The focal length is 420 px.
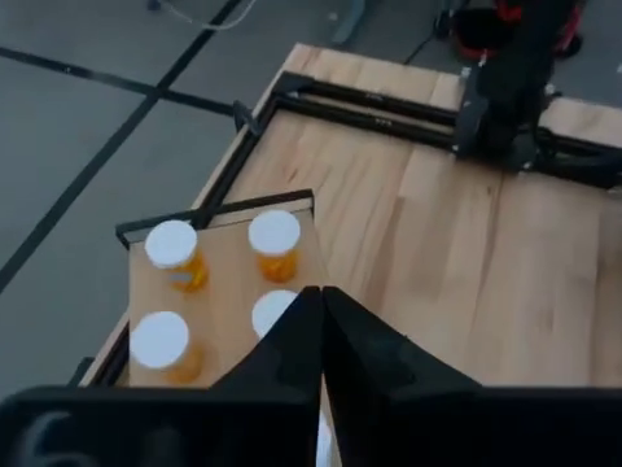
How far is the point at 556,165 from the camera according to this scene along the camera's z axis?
2.134 feet

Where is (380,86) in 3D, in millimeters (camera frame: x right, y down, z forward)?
(127, -272, 785)

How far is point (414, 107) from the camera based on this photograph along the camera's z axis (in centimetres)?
73.5

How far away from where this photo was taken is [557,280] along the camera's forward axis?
569 mm

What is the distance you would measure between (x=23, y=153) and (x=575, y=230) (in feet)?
7.041

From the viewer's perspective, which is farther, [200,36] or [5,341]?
[200,36]

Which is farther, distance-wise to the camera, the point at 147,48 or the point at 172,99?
the point at 147,48

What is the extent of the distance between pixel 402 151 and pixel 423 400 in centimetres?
67.3

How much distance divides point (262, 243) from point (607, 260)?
0.498 m

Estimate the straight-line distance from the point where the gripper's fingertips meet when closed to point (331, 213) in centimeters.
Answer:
52.4

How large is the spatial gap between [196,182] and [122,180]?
0.328 metres

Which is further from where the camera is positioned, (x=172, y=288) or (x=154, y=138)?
(x=154, y=138)

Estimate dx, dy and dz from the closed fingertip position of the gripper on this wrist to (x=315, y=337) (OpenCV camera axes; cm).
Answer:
(-0.3, -0.1, -3.3)

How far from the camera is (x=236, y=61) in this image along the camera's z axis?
2.223 m

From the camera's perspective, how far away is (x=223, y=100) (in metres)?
2.058

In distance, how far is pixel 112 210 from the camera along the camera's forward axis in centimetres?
168.0

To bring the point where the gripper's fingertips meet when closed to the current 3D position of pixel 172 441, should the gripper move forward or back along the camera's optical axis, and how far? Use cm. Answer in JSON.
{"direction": "back", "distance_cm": 7.6}

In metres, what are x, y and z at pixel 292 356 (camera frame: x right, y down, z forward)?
(-0.003, 0.020, 0.069)

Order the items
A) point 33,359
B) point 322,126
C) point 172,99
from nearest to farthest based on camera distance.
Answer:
point 322,126
point 33,359
point 172,99

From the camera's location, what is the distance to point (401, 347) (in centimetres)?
7.3

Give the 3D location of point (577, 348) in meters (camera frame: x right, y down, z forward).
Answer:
(0.323, 0.140, 0.522)

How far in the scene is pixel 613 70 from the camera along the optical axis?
2.024 m

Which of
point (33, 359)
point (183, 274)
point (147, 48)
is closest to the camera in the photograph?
point (183, 274)

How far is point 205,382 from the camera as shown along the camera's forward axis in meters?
0.359

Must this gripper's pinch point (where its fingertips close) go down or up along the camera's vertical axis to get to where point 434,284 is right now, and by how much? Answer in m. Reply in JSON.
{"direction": "down", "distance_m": 0.048}

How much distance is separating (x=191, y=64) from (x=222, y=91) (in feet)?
0.997

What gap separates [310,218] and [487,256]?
0.940ft
